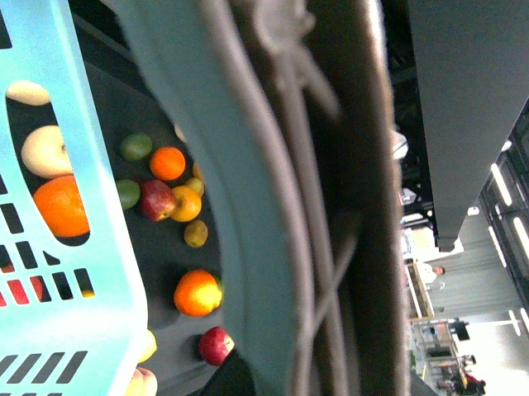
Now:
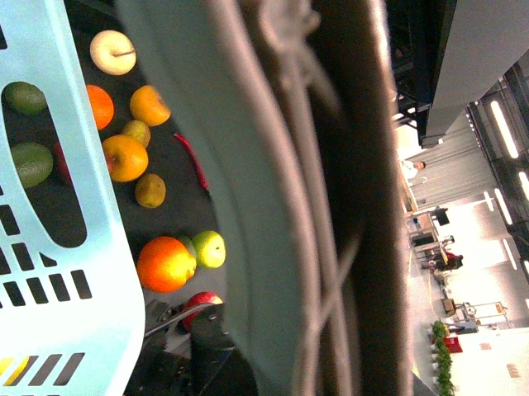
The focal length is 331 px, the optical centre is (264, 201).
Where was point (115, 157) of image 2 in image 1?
[179, 201]
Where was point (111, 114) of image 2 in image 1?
[182, 170]
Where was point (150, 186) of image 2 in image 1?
[197, 229]
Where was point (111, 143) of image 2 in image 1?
[178, 190]
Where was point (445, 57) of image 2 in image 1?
[432, 164]
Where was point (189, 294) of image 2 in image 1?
[208, 327]
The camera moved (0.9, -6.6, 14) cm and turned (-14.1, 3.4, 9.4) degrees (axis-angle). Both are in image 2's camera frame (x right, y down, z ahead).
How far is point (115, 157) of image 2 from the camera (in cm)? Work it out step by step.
In image 1: (179, 201)
Lens distortion: small
With the camera's turn undone = (179, 201) rotated by (14.1, -3.4, -9.4) degrees = (150, 134)
Parallax in x = 150 - 115 = 35 px
Pixels from centre = 150 - 264 = -114 px
Depth = (focal length * move right - pixels from centre * move ahead) / parallax = (331 * 0.9 - (-114) * 14) / 35 = (297.9 - (-1596)) / 35 = 1893.9 / 35 = 54.1 cm
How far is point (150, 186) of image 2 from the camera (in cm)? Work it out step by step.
In image 1: (197, 229)
Lens distortion: small
With the camera's turn undone = (197, 229) rotated by (14.1, -3.4, -9.4) degrees = (175, 160)
Parallax in y = 160 - 186 = -26 px
Pixels from centre = 160 - 201 = -41 px
Depth = (focal length * move down - pixels from centre * move ahead) / parallax = (331 * (-6.6) - (-41) * 14) / (-26) = (-2184.6 - (-574)) / (-26) = -1610.6 / (-26) = 61.9 cm
